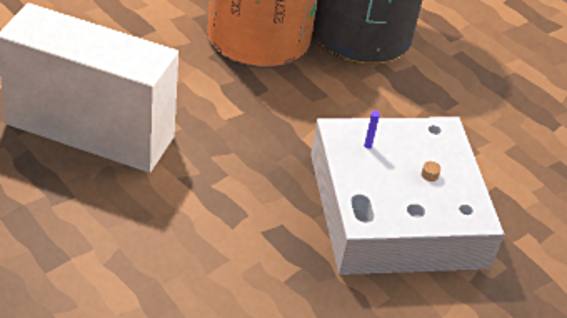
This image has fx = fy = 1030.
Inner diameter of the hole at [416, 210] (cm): 1.1
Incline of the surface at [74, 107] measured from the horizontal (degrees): 90
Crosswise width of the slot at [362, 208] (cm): 1.2
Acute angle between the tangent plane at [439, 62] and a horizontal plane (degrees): 0
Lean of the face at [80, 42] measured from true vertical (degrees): 90
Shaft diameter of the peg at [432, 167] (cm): 1.1
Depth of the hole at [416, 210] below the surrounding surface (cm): 0.6
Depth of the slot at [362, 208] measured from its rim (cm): 1.3
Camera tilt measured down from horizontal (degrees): 43
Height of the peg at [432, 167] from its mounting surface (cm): 0.7
